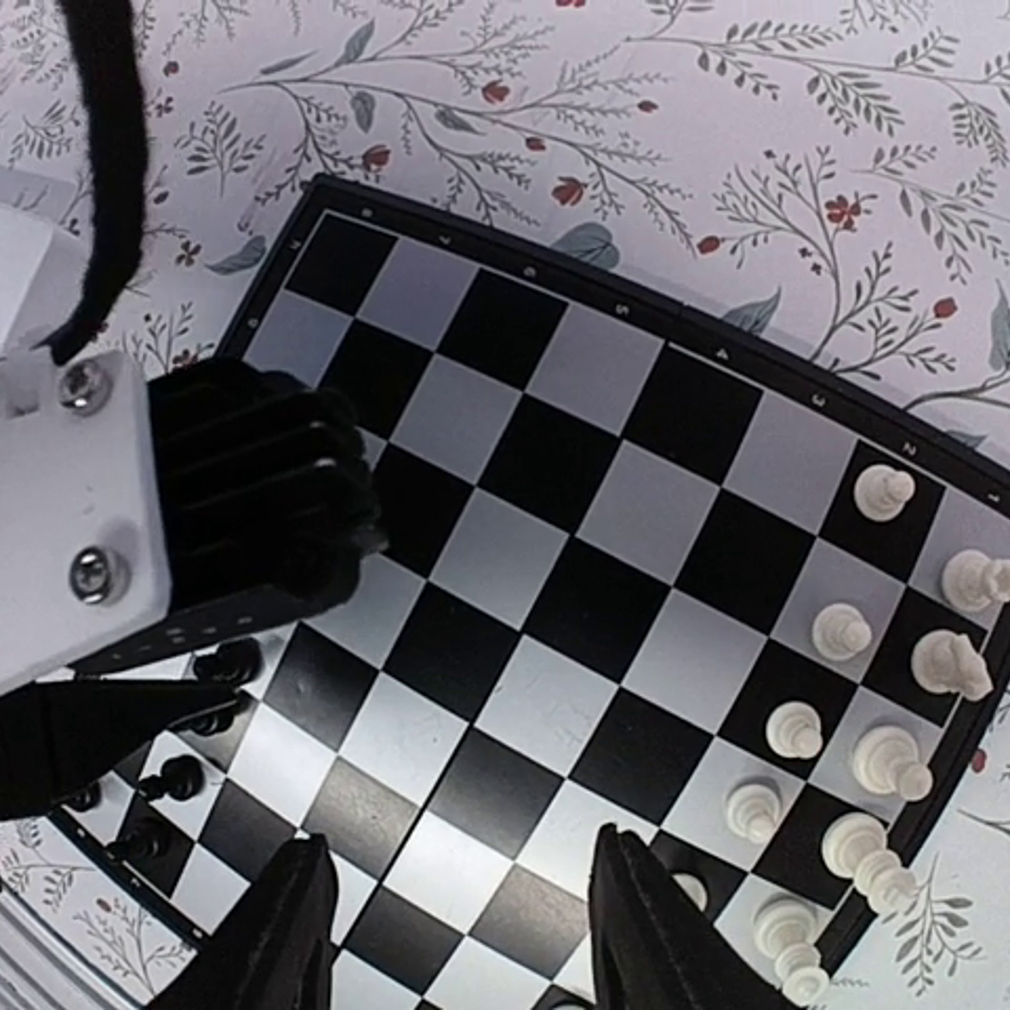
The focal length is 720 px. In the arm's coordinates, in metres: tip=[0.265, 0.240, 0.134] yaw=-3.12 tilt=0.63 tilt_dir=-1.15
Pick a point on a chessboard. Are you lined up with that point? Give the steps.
Chessboard: pixel (625, 524)
Spot straight below the gripper: (561, 730)
Offset right in the image: about 0.020 m
Offset up in the image: about 0.059 m
Image right, in the arm's axes = (cos(yaw), sin(yaw)) = (cos(-3.12), sin(-3.12)) = (-1.000, -0.022)
Image up, in the arm's axes = (-sin(yaw), cos(yaw)) = (0.022, -1.000)
Move = offset right * image right + offset up * image up = 0.020 * (-1.000, -0.022) + 0.059 * (0.022, -1.000) = (-0.019, -0.059) m
Target = tip + move = (0.265, 0.240) + (-0.019, -0.059) = (0.246, 0.181) m
Length of the move = sqrt((-0.019)^2 + (-0.059)^2) = 0.062 m
Lined up (within 0.02 m)? 0.062 >= 0.02, so no
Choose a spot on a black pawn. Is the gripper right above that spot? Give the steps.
Black pawn: pixel (177, 779)
Spot straight below the gripper: (561, 730)
Offset right in the image: about -0.129 m
Offset up in the image: about -0.023 m
Image right, in the arm's axes = (cos(yaw), sin(yaw)) = (cos(-3.12), sin(-3.12)) = (-1.000, -0.022)
Image up, in the arm's axes = (-sin(yaw), cos(yaw)) = (0.022, -1.000)
Move = offset right * image right + offset up * image up = -0.129 * (-1.000, -0.022) + (-0.023) * (0.022, -1.000) = (0.128, 0.026) m
Target = tip + move = (0.265, 0.240) + (0.128, 0.026) = (0.393, 0.266) m
Length of the move = sqrt(0.128^2 + 0.026^2) = 0.131 m
Lined up (within 0.02 m)? 0.131 >= 0.02, so no
